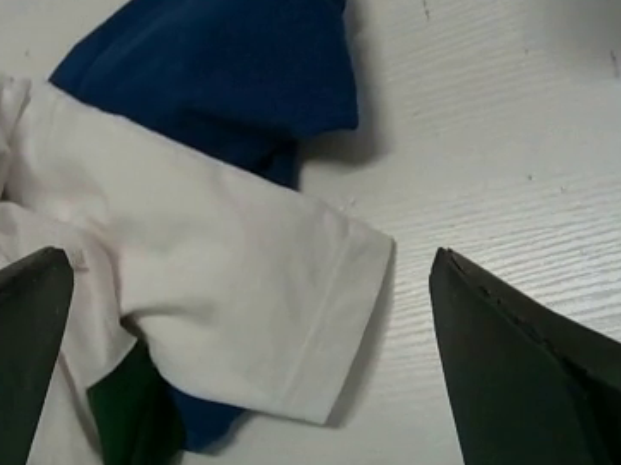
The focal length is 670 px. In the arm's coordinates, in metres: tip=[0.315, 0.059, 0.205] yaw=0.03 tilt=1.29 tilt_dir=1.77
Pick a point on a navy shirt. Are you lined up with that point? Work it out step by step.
Navy shirt: pixel (227, 59)
Spot straight below the gripper: (476, 357)
Offset right in the image ≈ -0.101 m
Offset up in the image ≈ 0.153 m
Image right, in the arm's axes = (cos(yaw), sin(yaw)) = (cos(0.03), sin(0.03)) = (1.000, 0.030)
Image up, in the arm's axes = (-sin(yaw), cos(yaw)) = (-0.030, 1.000)
Move = offset right × image right + offset up × image up = -0.101 × (1.000, 0.030) + 0.153 × (-0.030, 1.000) = (-0.106, 0.150) m
New position = tip + move = (0.315, 0.059) + (-0.106, 0.150) = (0.209, 0.209) m
Distance to move = √((-0.106)² + 0.150²) = 0.184 m
Lined up (within 0.02 m)? 0.184 ≥ 0.02, so no
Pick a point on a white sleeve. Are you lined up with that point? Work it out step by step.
White sleeve: pixel (227, 283)
Spot straight below the gripper: (476, 357)
Offset right in the image ≈ -0.107 m
Offset up in the image ≈ 0.036 m
Image right, in the arm's axes = (cos(yaw), sin(yaw)) = (cos(0.03), sin(0.03)) = (1.000, 0.030)
Image up, in the arm's axes = (-sin(yaw), cos(yaw)) = (-0.030, 1.000)
Move = offset right × image right + offset up × image up = -0.107 × (1.000, 0.030) + 0.036 × (-0.030, 1.000) = (-0.108, 0.033) m
New position = tip + move = (0.315, 0.059) + (-0.108, 0.033) = (0.207, 0.092) m
Distance to move = √((-0.108)² + 0.033²) = 0.113 m
Lined up (within 0.02 m)? 0.113 ≥ 0.02, so no
